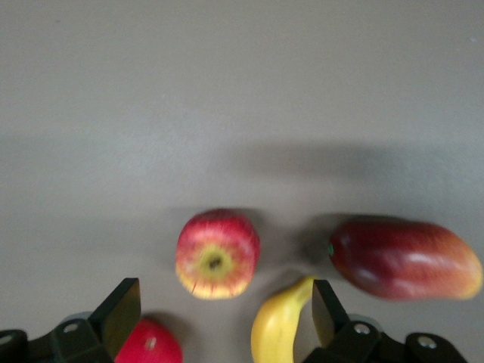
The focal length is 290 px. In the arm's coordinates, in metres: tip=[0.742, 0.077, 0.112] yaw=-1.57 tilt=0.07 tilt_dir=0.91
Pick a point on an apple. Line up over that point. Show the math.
Apple: pixel (218, 254)
Where the gripper would land: (234, 264)
Gap right in the picture ≈ -0.013 m
Gap up in the picture ≈ 0.007 m
Picture right, in the arm's axes = (cos(yaw), sin(yaw)) = (cos(-1.57), sin(-1.57)) = (0.001, -1.000)
Picture up, in the arm's axes = (-sin(yaw), cos(yaw)) = (1.000, 0.001)
Move = gap right · picture right + gap up · picture up = -0.013 · (0.001, -1.000) + 0.007 · (1.000, 0.001) = (0.007, 0.013) m
New position = tip + move = (0.742, 0.077) + (0.007, 0.013) = (0.749, 0.090) m
Distance to move = √(0.007² + 0.013²) = 0.015 m
Already lined up (within 0.02 m)? 0.015 < 0.02, so yes
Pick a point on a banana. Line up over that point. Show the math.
Banana: pixel (283, 329)
Where the gripper would land: (234, 264)
Gap right in the picture ≈ 0.038 m
Gap up in the picture ≈ -0.069 m
Picture right, in the arm's axes = (cos(yaw), sin(yaw)) = (cos(-1.57), sin(-1.57)) = (0.001, -1.000)
Picture up, in the arm's axes = (-sin(yaw), cos(yaw)) = (1.000, 0.001)
Move = gap right · picture right + gap up · picture up = 0.038 · (0.001, -1.000) + (-0.069) · (1.000, 0.001) = (-0.069, -0.038) m
New position = tip + move = (0.742, 0.077) + (-0.069, -0.038) = (0.673, 0.039) m
Distance to move = √((-0.069)² + (-0.038)²) = 0.079 m
Already lined up (within 0.02 m)? 0.079 ≥ 0.02, so no
